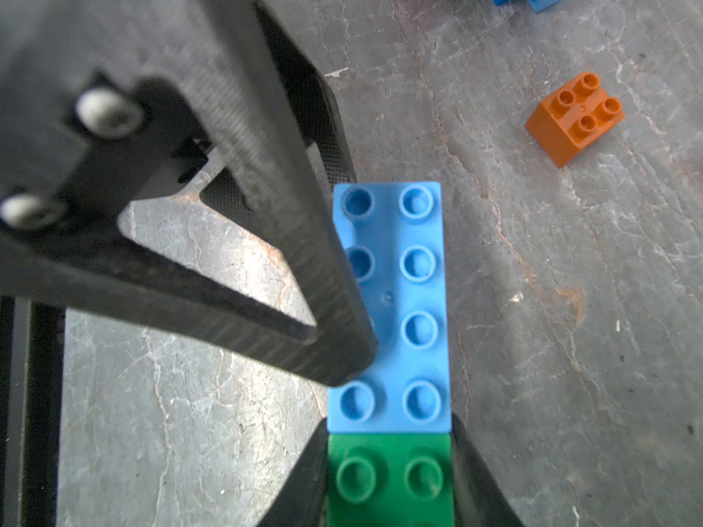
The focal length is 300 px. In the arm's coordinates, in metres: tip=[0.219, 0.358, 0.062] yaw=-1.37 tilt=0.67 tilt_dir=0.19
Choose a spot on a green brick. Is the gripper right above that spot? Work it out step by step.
Green brick: at (388, 471)
Going straight down, the gripper lands at: (389, 431)
Error right in the picture ≈ 0.000 m
Error up in the picture ≈ -0.002 m
Picture right, in the arm's axes = (cos(yaw), sin(yaw)) = (cos(-1.37), sin(-1.37)) = (0.199, -0.980)
Picture up, in the arm's axes = (-sin(yaw), cos(yaw)) = (0.980, 0.199)
Move = error right × picture right + error up × picture up = 0.000 × (0.199, -0.980) + (-0.002) × (0.980, 0.199) = (-0.002, 0.000) m
Target = tip + move = (0.219, 0.358) + (-0.002, 0.000) = (0.217, 0.358) m
Length of the move = √((-0.002)² + 0.000²) = 0.002 m
Lined up (within 0.02 m)? 0.002 < 0.02, so yes
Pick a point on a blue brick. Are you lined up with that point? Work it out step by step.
Blue brick: at (397, 399)
Going straight down, the gripper lands at: (389, 431)
Error right in the picture ≈ 0.002 m
Error up in the picture ≈ 0.014 m
Picture right, in the arm's axes = (cos(yaw), sin(yaw)) = (cos(-1.37), sin(-1.37)) = (0.199, -0.980)
Picture up, in the arm's axes = (-sin(yaw), cos(yaw)) = (0.980, 0.199)
Move = error right × picture right + error up × picture up = 0.002 × (0.199, -0.980) + 0.014 × (0.980, 0.199) = (0.014, 0.001) m
Target = tip + move = (0.219, 0.358) + (0.014, 0.001) = (0.233, 0.359) m
Length of the move = √(0.014² + 0.001²) = 0.014 m
Lined up (within 0.02 m)? 0.014 < 0.02, so yes
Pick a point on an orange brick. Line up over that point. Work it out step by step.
Orange brick: at (578, 112)
Going straight down, the gripper lands at: (389, 431)
Error right in the picture ≈ 0.099 m
Error up in the picture ≈ 0.133 m
Picture right, in the arm's axes = (cos(yaw), sin(yaw)) = (cos(-1.37), sin(-1.37)) = (0.199, -0.980)
Picture up, in the arm's axes = (-sin(yaw), cos(yaw)) = (0.980, 0.199)
Move = error right × picture right + error up × picture up = 0.099 × (0.199, -0.980) + 0.133 × (0.980, 0.199) = (0.150, -0.071) m
Target = tip + move = (0.219, 0.358) + (0.150, -0.071) = (0.369, 0.287) m
Length of the move = √(0.150² + (-0.071)²) = 0.166 m
Lined up before the move (within 0.02 m)? 0.166 ≥ 0.02, so no
